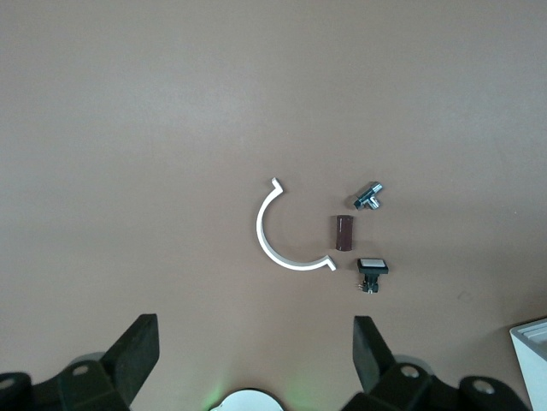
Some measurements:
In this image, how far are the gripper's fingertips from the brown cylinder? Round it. 44 centimetres
